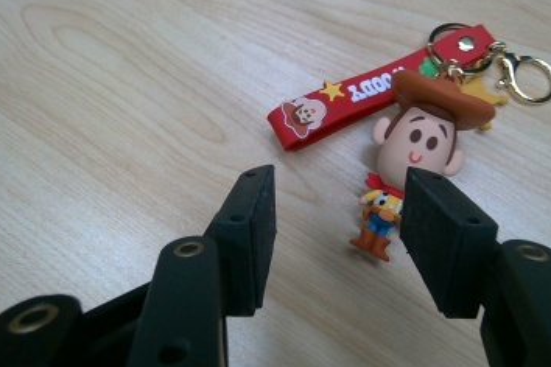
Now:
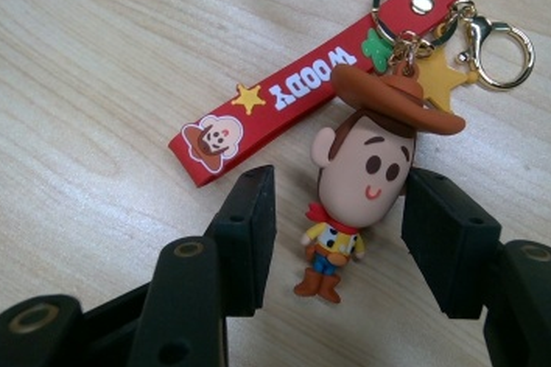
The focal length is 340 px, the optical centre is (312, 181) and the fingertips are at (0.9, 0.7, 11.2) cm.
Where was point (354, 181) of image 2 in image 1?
[402, 150]
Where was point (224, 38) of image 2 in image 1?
[310, 49]
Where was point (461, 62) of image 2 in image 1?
[500, 87]
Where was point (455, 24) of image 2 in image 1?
[490, 60]
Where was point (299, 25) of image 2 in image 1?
[371, 45]
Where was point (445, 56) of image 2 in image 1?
[485, 83]
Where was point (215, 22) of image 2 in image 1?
[303, 39]
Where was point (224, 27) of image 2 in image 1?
[312, 42]
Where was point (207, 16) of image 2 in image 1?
[297, 34]
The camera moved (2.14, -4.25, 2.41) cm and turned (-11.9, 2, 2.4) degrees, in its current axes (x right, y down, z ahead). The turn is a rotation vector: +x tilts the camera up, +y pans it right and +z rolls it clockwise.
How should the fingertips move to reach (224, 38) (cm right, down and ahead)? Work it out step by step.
In image 1: (310, 49)
Lens distortion: small
Without the rotation = (310, 49) rotated by (11.9, -2, -2.4) degrees = (289, -41)
Disparity in y = -41 - 38 = -79 px
Pixels from centre = -41 - 181 = -222 px
Depth = (focal length × move down - pixels from centre × move ahead) / disparity = (340 × (-4.25) - (-222) × 2.41) / (-79) = (-1445 - (-535.02)) / (-79) = -909.98 / (-79) = 11.5 cm
Right of the camera = (x - centre x) × depth / focal length = (224 - 312) × 11.5 / 340 = -3.0 cm
Down from the camera = (y - centre y) × depth / focal length = (38 - 181) × 11.5 / 340 = -4.8 cm
From the fingertips = (right, down, depth) - fingertips = (-3.0, -4.8, 11.5) - (0.9, 0.7, 11.2) = (-3.9, -5.5, 0.3) cm
Is that point where the fingertips would close? no
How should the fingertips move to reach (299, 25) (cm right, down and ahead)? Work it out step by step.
In image 1: (371, 45)
Lens distortion: small
Without the rotation = (371, 45) rotated by (11.9, -2, -2.4) degrees = (357, -47)
Disparity in y = -47 - 25 = -72 px
Pixels from centre = -47 - 181 = -228 px
Depth = (focal length × move down - pixels from centre × move ahead) / disparity = (340 × (-4.25) - (-228) × 2.41) / (-72) = (-1445 - (-549.48)) / (-72) = -895.52 / (-72) = 12.4 cm
Right of the camera = (x - centre x) × depth / focal length = (299 - 312) × 12.4 / 340 = -0.5 cm
Down from the camera = (y - centre y) × depth / focal length = (25 - 181) × 12.4 / 340 = -5.7 cm
From the fingertips = (right, down, depth) - fingertips = (-0.5, -5.7, 12.4) - (0.9, 0.7, 11.2) = (-1.4, -6.4, 1.2) cm
Is that point where the fingertips would close? no
